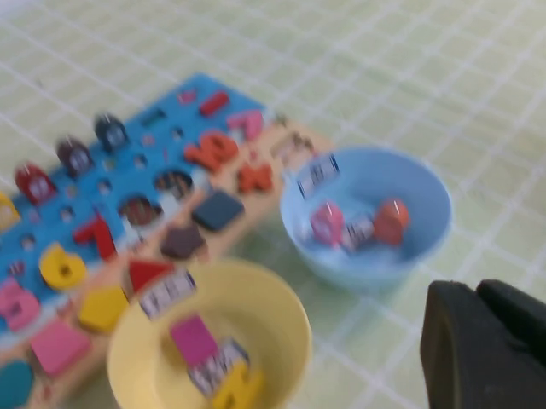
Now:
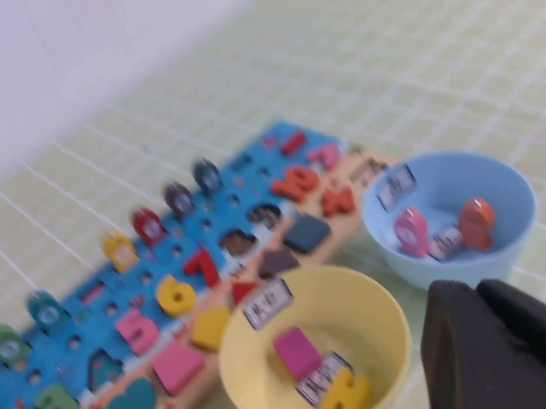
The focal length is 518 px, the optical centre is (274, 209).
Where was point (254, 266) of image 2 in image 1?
[156, 241]
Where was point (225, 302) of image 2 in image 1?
[120, 278]
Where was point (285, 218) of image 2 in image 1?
[196, 190]
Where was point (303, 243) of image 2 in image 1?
[212, 221]
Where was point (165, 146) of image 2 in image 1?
[68, 82]
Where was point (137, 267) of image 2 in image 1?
[18, 229]
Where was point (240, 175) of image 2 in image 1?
[150, 131]
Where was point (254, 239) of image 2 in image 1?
[159, 210]
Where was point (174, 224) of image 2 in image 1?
[67, 181]
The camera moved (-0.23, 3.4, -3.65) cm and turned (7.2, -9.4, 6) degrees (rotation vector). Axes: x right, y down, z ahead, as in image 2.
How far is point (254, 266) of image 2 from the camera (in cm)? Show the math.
Same point in image 1: (156, 241)
Lens distortion: small
With the camera's turn undone = (156, 241) rotated by (-7.2, 9.4, -6) degrees = (249, 313)
Parallax in y = 313 − 266 = 47 px
Pixels from centre = 313 − 209 = 104 px
Depth = (focal length × move down − pixels from centre × move ahead) ÷ parallax = (518 × 3.4 − 104 × (-3.65)) ÷ 47 = (1761.2 − (-379.6)) ÷ 47 = 2140.8 ÷ 47 = 45.5 cm
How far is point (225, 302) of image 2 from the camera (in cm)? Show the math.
Same point in image 1: (120, 278)
Lens distortion: small
With the camera's turn undone = (120, 278) rotated by (-7.2, 9.4, -6) degrees = (217, 354)
Parallax in y = 354 − 302 = 52 px
Pixels from centre = 354 − 209 = 145 px
Depth = (focal length × move down − pixels from centre × move ahead) ÷ parallax = (518 × 3.4 − 145 × (-3.65)) ÷ 52 = (1761.2 − (-529.25)) ÷ 52 = 2290.45 ÷ 52 = 44.0 cm
